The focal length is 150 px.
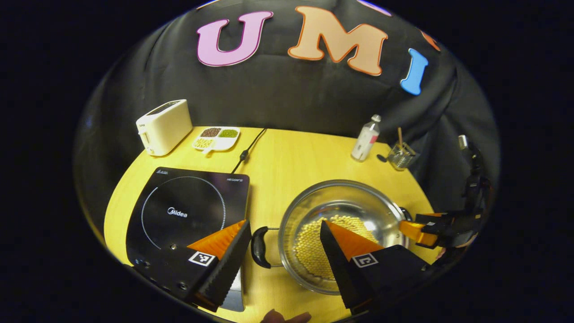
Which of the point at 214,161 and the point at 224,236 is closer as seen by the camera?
the point at 224,236

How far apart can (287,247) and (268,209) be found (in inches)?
4.55

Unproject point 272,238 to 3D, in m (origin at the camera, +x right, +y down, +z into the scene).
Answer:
(-0.027, 0.156, 0.229)

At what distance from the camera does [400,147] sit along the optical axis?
41.1cm

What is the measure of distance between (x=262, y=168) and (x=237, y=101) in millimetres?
313

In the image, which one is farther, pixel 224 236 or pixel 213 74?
pixel 213 74

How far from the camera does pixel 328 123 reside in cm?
53.3

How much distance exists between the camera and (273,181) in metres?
0.35

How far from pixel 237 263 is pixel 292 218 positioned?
5.38 inches

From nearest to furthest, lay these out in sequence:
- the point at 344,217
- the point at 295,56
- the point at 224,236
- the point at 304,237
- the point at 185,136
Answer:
the point at 224,236, the point at 304,237, the point at 344,217, the point at 295,56, the point at 185,136

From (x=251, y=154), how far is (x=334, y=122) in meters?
0.35

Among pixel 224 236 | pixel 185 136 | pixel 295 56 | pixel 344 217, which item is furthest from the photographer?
pixel 185 136

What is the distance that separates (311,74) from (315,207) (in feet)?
1.47

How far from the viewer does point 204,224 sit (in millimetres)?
186

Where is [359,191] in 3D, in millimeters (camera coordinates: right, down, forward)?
(144, 63, 257)

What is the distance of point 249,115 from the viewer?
0.51 meters

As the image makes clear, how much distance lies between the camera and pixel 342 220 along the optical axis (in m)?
0.25

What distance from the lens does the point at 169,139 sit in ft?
1.18

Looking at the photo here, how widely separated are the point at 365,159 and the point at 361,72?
0.37 metres

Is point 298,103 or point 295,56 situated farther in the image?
point 298,103

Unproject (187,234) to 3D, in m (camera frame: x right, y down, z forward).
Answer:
(-0.162, 0.129, 0.161)

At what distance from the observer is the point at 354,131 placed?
557 millimetres

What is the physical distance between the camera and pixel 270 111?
19.66 inches
